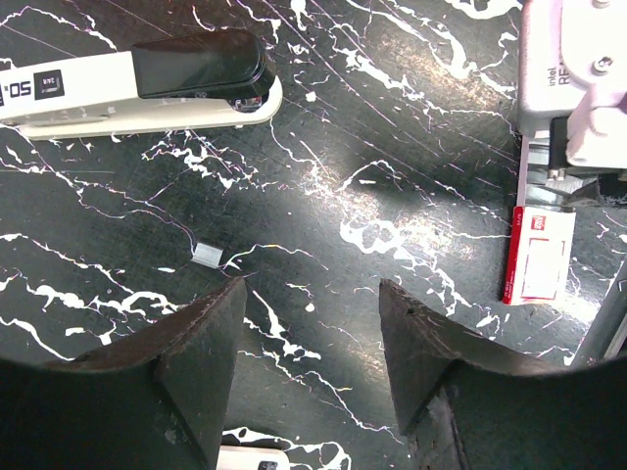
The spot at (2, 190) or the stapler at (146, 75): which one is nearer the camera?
stapler at (146, 75)
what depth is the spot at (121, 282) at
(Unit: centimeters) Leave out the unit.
24.0
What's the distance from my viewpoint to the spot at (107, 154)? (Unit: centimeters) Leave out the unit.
23.2
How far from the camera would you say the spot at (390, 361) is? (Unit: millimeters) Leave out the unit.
129
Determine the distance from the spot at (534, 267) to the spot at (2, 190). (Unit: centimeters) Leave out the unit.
34.3
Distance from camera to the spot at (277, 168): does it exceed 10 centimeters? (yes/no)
yes
